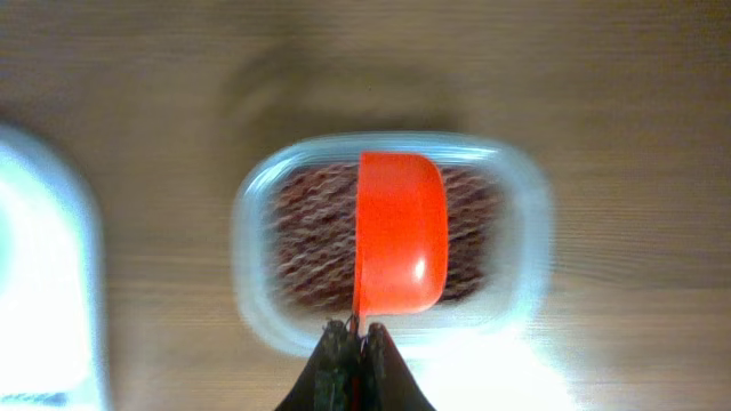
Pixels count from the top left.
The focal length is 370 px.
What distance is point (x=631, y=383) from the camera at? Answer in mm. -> 288mm
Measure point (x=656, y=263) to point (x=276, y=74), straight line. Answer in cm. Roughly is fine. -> 31cm
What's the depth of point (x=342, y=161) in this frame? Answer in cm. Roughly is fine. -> 21cm
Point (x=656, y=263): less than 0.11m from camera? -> No
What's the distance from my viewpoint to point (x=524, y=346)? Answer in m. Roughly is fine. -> 0.28m
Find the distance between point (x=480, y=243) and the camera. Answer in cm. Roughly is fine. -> 24cm
